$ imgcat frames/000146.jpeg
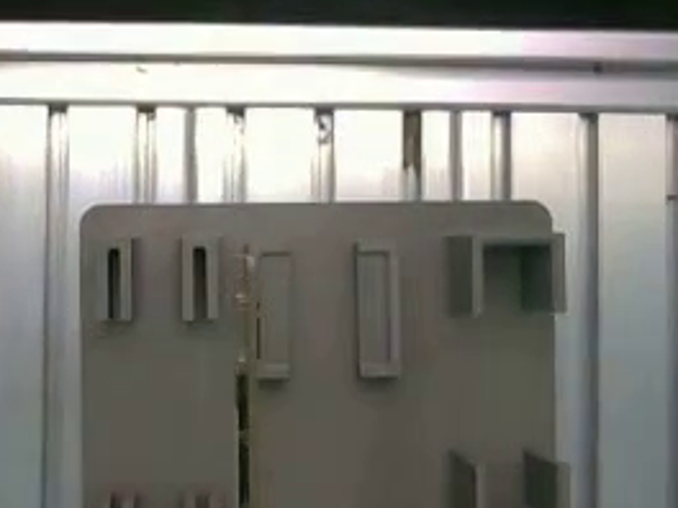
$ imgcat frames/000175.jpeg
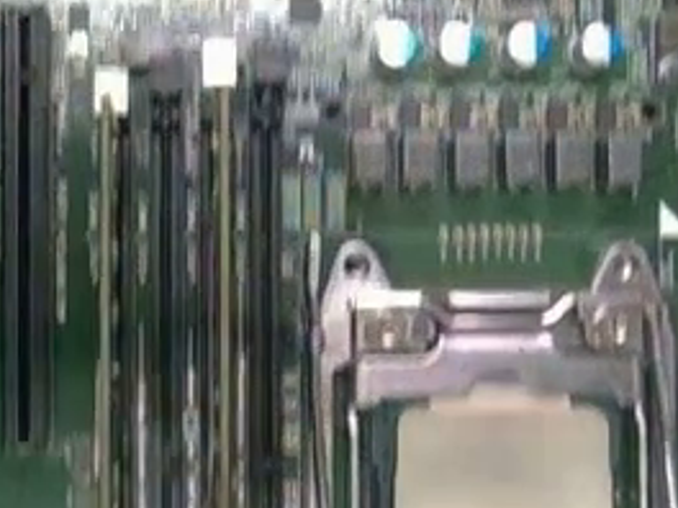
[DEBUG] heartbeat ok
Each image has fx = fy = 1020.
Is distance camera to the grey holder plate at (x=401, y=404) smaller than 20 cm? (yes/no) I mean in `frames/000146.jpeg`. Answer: no
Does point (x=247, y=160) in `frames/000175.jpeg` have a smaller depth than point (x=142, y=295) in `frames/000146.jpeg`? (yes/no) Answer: yes
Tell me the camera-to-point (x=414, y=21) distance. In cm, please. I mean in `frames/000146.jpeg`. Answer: about 130.9 cm
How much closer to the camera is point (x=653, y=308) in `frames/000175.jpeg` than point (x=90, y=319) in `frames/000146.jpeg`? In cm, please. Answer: 21.8 cm
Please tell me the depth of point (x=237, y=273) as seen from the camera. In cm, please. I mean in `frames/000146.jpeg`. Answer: about 44.0 cm
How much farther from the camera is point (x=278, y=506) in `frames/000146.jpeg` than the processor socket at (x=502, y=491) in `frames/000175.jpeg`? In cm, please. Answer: 23.8 cm
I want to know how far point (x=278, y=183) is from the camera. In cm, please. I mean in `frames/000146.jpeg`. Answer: about 45.7 cm
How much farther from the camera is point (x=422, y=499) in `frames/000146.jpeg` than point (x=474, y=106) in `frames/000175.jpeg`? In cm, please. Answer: 24.2 cm
